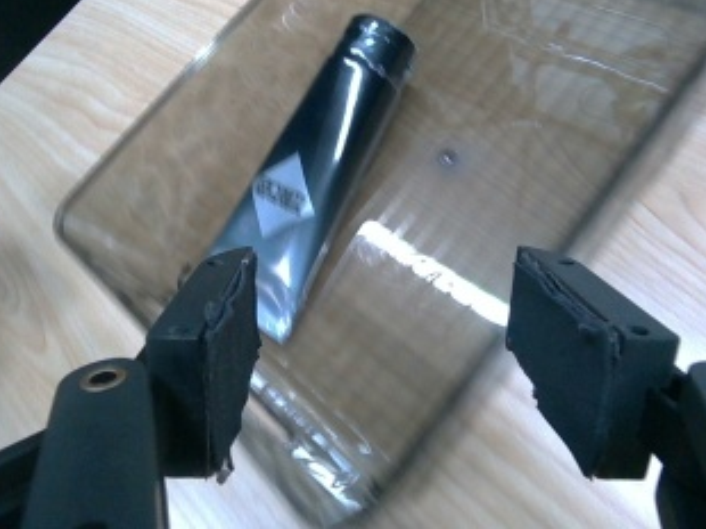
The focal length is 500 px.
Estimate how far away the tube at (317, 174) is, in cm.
22.7
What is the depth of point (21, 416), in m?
0.25
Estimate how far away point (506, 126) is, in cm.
22.6
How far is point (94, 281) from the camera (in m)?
0.27
